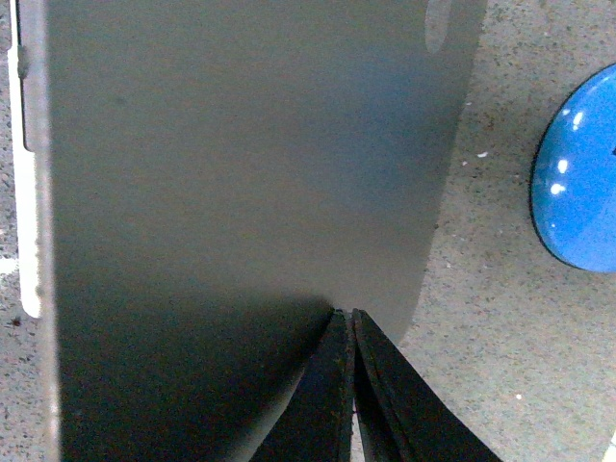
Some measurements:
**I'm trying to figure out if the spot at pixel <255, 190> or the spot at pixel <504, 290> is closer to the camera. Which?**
the spot at pixel <255, 190>

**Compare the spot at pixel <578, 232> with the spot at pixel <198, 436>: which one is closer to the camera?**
the spot at pixel <198, 436>

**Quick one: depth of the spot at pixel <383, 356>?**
approximately 3.1 inches

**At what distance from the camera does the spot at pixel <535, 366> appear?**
approximately 11.5 inches

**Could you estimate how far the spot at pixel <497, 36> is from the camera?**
approximately 8.4 inches

